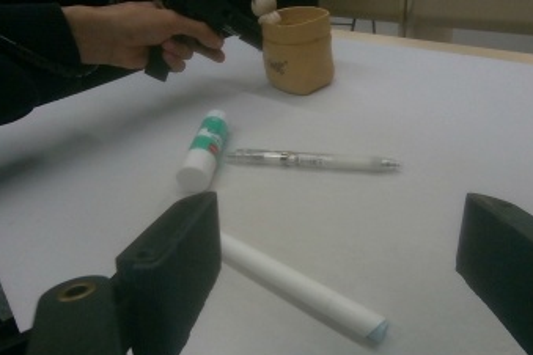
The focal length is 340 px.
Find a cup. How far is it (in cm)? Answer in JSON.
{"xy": [297, 38], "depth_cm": 35.4}
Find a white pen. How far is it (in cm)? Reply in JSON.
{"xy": [244, 156], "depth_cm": 29.8}
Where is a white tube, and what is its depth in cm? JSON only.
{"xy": [365, 322], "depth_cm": 16.2}
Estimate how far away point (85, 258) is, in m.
0.23
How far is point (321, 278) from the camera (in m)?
0.20
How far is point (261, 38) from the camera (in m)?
0.38
